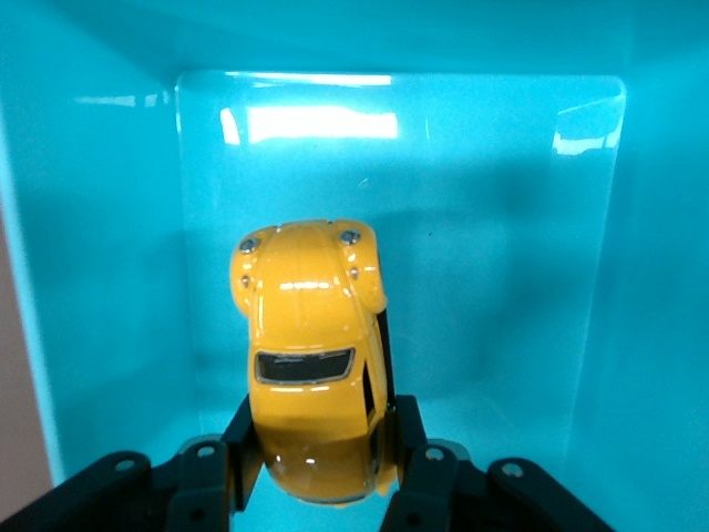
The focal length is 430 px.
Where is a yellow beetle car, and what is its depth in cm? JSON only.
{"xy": [306, 277], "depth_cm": 12.0}
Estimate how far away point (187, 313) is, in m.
0.233
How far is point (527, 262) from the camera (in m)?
0.226
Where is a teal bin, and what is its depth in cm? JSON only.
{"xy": [517, 144], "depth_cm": 21.2}
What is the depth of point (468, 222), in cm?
22.2
